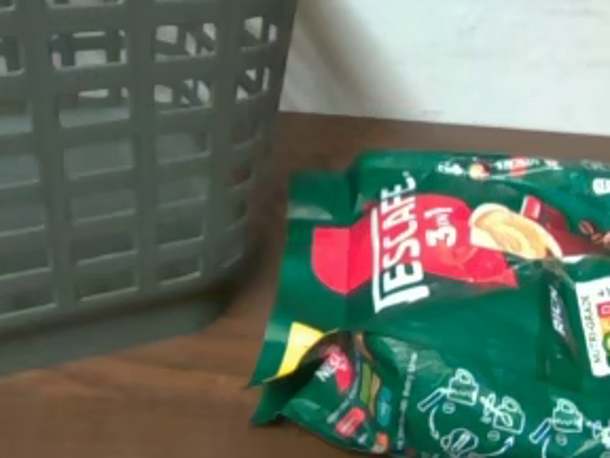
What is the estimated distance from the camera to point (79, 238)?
29.3cm

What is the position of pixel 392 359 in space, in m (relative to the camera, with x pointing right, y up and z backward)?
(0.036, -0.053, -0.282)

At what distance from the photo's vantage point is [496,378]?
0.901 ft

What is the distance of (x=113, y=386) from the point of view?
33.3 cm

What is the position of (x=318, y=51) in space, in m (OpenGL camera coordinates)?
(0.012, 0.155, -0.598)

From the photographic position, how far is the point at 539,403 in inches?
10.67

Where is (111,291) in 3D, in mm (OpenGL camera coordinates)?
(-90, -29, -322)

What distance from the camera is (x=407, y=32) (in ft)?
1.916

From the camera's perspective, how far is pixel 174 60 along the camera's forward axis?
0.261 metres

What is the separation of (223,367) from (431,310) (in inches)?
4.48

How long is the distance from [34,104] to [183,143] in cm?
7.1

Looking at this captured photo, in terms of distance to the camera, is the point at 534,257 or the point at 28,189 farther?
the point at 534,257

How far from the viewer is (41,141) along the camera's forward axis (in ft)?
0.843

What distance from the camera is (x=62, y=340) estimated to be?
1.095 feet

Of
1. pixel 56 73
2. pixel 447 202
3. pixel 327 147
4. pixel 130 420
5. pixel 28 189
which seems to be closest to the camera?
pixel 56 73

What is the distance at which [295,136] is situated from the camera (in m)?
0.584

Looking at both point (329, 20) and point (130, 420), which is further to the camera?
point (329, 20)

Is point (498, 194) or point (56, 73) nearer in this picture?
point (56, 73)

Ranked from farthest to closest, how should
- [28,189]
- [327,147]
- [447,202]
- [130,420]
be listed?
1. [327,147]
2. [447,202]
3. [130,420]
4. [28,189]

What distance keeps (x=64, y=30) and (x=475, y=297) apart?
0.649 feet

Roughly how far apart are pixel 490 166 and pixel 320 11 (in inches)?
9.76

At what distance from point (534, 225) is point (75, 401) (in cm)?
24.6

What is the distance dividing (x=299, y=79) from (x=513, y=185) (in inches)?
11.08
